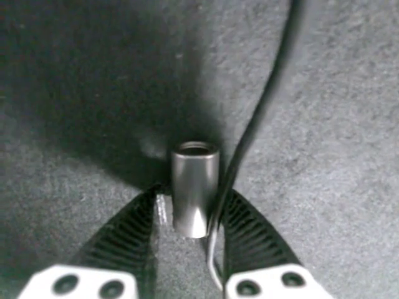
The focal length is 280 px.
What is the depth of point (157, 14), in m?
0.09
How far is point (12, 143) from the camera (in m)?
0.12
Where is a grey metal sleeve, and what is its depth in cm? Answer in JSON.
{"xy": [194, 169], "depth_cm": 10.4}
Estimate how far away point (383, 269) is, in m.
0.14
